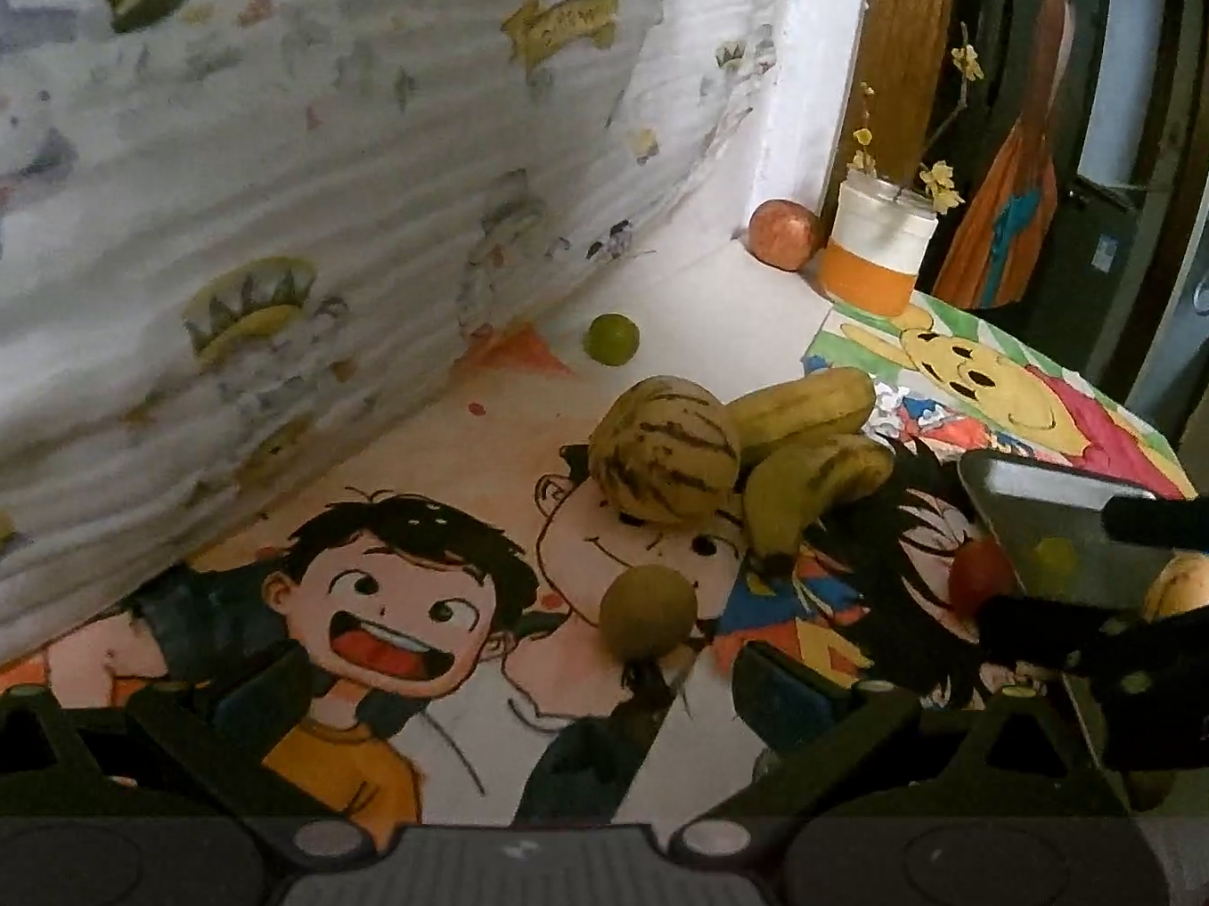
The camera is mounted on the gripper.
Q: If the tomato near column 984, row 575 were pushed to the left in the image, would it end up nearer the photo's centre?
A) no B) yes
A: B)
Q: If the striped melon and the tomato near column 984, row 575 are sorted by x with reverse=False, which ends up last, the striped melon or the tomato near column 984, row 575?
A) the striped melon B) the tomato
A: B)
